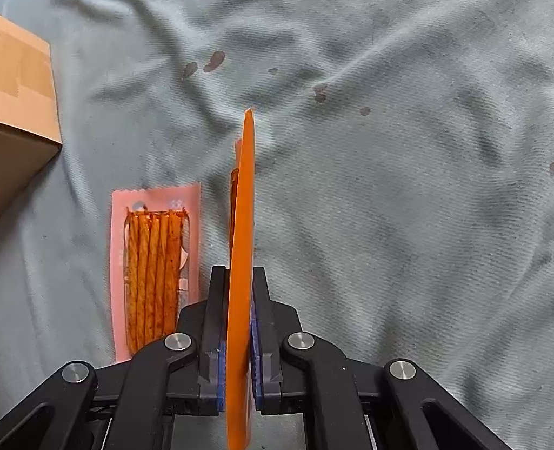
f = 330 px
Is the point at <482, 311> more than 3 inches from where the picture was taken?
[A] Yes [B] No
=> [A]
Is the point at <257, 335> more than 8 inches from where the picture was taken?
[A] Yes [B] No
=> [B]
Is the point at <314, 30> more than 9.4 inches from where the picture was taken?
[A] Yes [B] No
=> [B]
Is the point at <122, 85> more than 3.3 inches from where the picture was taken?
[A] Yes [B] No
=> [A]
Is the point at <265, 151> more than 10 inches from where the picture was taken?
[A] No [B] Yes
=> [A]
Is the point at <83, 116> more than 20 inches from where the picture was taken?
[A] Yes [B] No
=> [B]
